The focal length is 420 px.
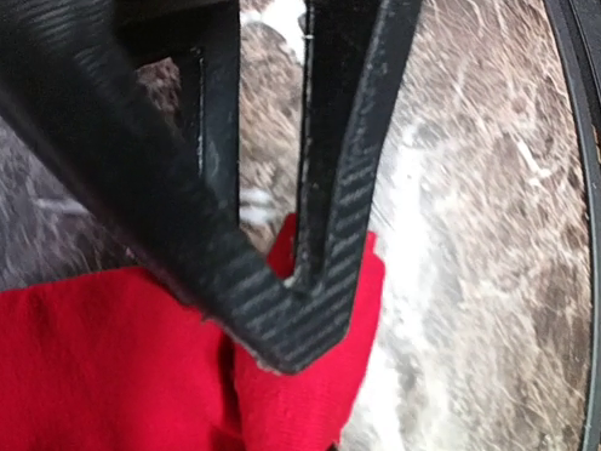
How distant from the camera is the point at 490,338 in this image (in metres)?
0.110

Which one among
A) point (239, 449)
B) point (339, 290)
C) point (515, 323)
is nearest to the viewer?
point (339, 290)

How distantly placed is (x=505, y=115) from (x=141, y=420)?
0.145 m

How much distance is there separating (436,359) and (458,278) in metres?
0.024

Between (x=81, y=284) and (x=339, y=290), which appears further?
(x=81, y=284)

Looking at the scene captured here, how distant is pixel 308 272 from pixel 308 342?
0.013m

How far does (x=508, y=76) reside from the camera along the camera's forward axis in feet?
0.436

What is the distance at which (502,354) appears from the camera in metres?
0.110

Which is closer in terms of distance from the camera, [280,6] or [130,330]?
[130,330]

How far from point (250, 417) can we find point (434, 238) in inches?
2.80

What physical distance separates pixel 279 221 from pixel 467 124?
6.9cm

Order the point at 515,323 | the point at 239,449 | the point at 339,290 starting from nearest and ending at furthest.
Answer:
the point at 339,290 → the point at 239,449 → the point at 515,323

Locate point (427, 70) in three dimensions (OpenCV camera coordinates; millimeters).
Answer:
(42, -52, 129)

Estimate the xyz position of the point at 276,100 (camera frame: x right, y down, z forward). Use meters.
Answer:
(-0.007, -0.037, 0.120)

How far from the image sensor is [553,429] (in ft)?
0.346

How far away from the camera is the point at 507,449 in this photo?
0.103 meters

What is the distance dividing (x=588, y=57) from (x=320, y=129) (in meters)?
0.162

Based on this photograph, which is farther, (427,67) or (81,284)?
(427,67)

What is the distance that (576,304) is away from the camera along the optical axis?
0.116 metres

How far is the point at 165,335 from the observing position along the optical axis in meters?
0.097

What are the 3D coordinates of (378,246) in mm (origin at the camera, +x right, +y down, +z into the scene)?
(21, 6, 113)

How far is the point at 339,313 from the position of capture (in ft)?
0.234

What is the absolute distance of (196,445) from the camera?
9.1 cm
